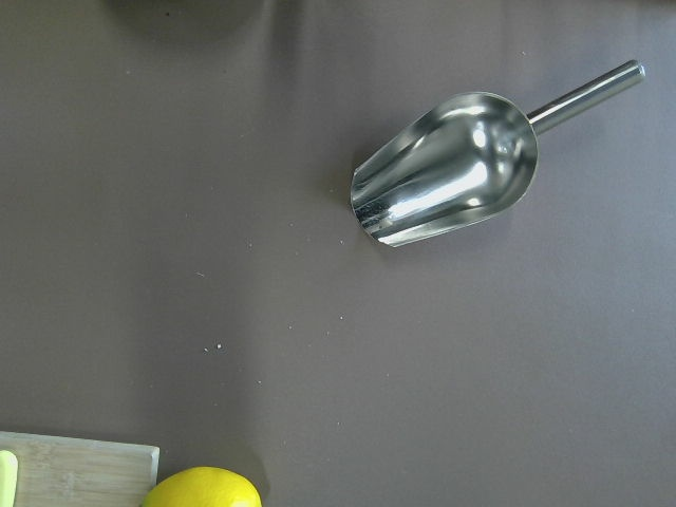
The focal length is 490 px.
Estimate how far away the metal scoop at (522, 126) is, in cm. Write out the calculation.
Actual size ≈ 24.6 cm
Endpoints: (361, 223), (633, 60)
Apparent size = √((633 - 361)² + (223 - 60)²) = 317 px
Distance = focal length · actual size / apparent size = 490 · 24.6 / 317 = 38.0 cm
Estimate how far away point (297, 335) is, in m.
0.403
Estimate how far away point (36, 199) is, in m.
0.393
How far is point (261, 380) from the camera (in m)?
0.401
